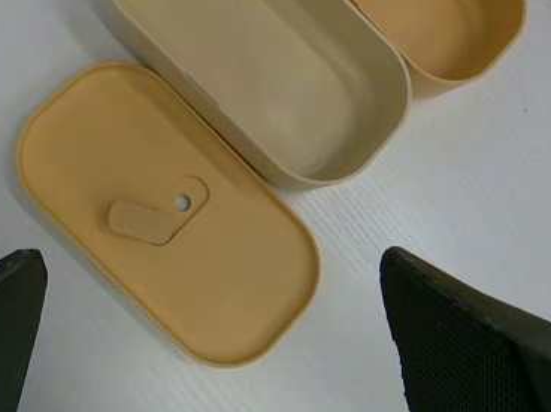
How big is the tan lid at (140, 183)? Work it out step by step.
Real span ≈ 18.6 cm
Edges: (54, 97), (286, 329)
Span in pixels = √((286 - 54)² + (329 - 97)²) = 328 px
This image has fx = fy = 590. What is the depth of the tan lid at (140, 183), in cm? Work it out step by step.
Depth = focal length · real span / span in pixels = 590 · 18.6 / 328 = 33.5 cm
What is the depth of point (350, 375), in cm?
34.6
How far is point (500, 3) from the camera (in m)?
0.371
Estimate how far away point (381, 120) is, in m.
0.350
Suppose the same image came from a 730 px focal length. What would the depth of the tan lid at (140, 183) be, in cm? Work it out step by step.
Depth = focal length · real span / span in pixels = 730 · 18.6 / 328 = 41.4 cm
